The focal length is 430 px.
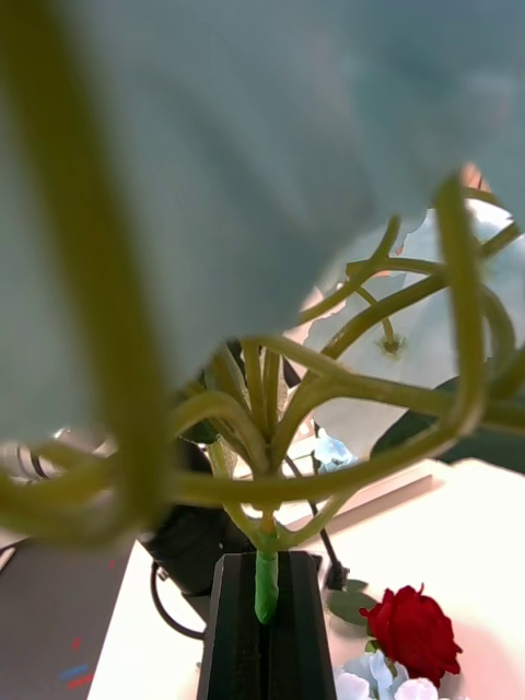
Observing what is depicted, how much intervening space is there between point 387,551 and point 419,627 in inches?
6.28

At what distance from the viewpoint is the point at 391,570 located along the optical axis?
1.674 feet

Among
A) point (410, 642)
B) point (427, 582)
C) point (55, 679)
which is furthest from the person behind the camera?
point (55, 679)

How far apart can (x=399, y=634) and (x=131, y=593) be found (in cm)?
46.9

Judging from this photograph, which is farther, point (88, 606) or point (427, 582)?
point (88, 606)

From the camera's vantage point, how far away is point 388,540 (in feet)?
1.802

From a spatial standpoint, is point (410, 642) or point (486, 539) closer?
point (410, 642)

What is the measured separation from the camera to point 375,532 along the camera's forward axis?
1.878 feet

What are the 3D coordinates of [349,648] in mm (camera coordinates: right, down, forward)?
(97, 313, 449)

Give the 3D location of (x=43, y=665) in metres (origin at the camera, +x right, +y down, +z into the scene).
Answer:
(-0.873, 1.284, 1.737)

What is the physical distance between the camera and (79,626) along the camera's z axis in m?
1.846

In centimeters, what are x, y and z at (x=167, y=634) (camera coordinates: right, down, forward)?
(-12.0, 38.4, 57.6)

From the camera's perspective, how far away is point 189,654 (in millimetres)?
532

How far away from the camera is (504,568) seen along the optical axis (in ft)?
1.475

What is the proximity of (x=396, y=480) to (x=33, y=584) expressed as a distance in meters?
2.484

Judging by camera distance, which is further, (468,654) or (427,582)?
(427,582)

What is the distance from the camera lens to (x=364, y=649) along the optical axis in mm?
440

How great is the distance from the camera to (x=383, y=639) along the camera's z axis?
0.386 m

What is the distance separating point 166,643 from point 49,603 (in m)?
1.979

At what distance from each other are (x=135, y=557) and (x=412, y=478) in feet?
1.668

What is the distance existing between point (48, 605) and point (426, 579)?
2.239 meters

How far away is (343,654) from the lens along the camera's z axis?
445 mm

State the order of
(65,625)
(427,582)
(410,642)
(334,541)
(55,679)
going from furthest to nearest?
1. (65,625)
2. (55,679)
3. (334,541)
4. (427,582)
5. (410,642)
